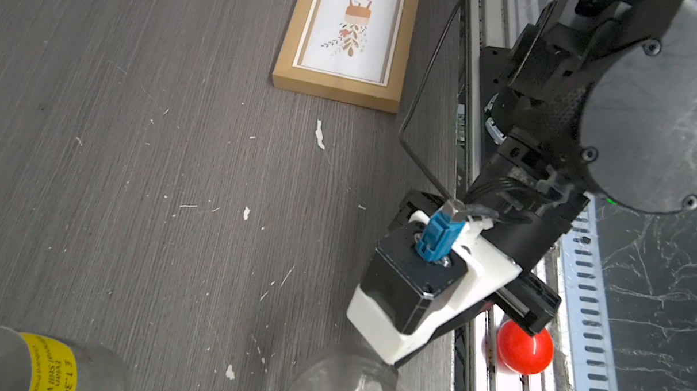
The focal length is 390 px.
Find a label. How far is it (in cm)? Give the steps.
Location: (52, 388)
Endpoints: (31, 380), (76, 375)
Size in pixels = √((76 − 31)² + (380 − 375)²) = 45 px
Real size ≈ 2.8 cm
Distance from the camera = focal length × real size ÷ size in pixels = 390 × 2.8 ÷ 45 = 24.3 cm
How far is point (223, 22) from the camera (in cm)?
46.0
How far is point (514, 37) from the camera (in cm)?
46.4
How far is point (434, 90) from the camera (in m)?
0.442
